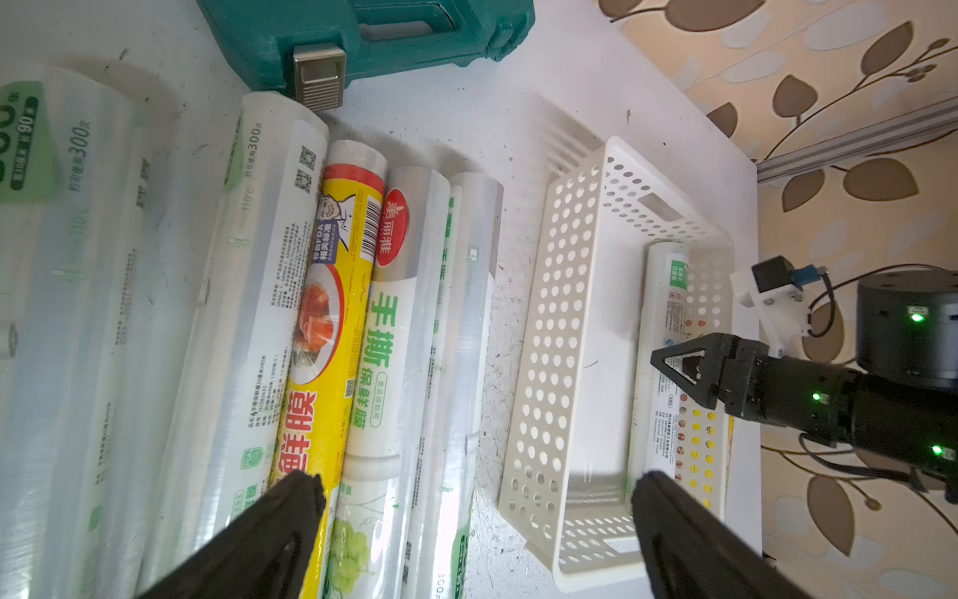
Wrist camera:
(1) After exchanging the two side halves of this picture, would the right half contain the roll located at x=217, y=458?
[a] yes [b] no
Solution: [a]
(2) Turning the camera which way, left or right, would succeed in moving the roll toward the centre of the frame?
[a] right [b] left
Solution: [b]
